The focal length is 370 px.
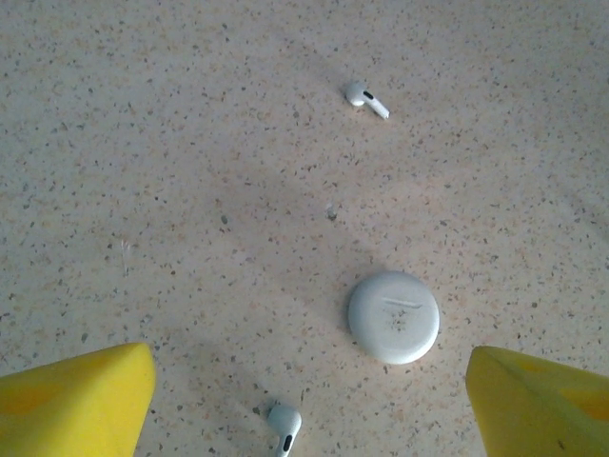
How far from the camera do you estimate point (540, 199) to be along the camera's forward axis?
0.820 feet

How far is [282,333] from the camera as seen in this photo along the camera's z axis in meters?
0.204

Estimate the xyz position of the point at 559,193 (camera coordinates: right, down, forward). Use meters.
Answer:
(0.176, -0.024, 0.253)

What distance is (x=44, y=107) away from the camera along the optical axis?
0.736 feet

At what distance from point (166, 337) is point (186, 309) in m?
0.017

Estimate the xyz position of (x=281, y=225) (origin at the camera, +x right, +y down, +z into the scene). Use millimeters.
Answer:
(-14, -2, 222)

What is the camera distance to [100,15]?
9.75 inches

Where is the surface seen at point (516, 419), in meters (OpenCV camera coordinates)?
(0.045, 0.041, 0.078)

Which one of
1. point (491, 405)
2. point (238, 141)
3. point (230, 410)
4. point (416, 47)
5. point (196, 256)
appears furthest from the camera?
point (416, 47)

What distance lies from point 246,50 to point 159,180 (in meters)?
0.110

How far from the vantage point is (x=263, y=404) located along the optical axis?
0.193m

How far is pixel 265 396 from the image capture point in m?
0.194

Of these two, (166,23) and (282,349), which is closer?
(282,349)

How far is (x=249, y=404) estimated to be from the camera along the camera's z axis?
19.2 cm

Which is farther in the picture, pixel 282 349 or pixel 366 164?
pixel 366 164

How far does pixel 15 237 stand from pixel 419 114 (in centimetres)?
25.9

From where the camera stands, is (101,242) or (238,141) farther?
(238,141)

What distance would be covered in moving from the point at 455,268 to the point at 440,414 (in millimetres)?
84

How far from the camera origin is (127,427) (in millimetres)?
85

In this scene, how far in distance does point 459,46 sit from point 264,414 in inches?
11.30

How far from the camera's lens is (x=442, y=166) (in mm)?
247

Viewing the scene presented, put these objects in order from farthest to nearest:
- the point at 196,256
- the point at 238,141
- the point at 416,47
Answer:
the point at 416,47, the point at 238,141, the point at 196,256

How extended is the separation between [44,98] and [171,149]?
0.085m
